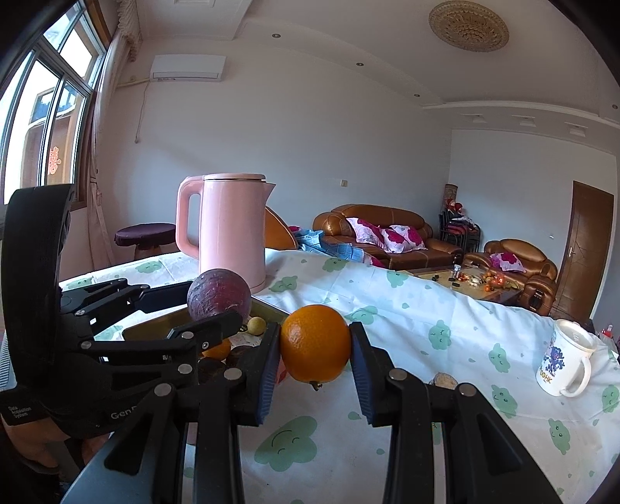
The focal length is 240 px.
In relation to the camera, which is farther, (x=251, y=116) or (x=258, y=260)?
(x=251, y=116)

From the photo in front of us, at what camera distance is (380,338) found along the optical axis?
0.340 meters

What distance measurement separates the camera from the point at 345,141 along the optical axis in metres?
2.762

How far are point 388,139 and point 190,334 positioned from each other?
3.709 m

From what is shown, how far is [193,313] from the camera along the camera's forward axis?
0.507ft

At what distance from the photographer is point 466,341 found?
33.1 cm

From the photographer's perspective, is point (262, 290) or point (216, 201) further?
point (262, 290)

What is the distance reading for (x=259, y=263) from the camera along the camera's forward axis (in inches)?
17.99

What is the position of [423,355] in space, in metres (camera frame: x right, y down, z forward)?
(0.161, 0.129, 0.302)

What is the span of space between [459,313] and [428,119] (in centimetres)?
439.6

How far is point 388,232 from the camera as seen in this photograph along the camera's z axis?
2734 mm

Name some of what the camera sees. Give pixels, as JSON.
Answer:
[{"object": "mug", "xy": [564, 366]}]

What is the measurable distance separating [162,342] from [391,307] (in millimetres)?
387

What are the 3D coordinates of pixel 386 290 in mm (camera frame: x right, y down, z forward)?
(140, 44, 436)

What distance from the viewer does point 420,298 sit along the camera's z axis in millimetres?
405

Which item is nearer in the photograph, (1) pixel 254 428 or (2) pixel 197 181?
(1) pixel 254 428

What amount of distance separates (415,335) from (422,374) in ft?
0.325

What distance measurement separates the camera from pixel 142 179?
182.2 cm
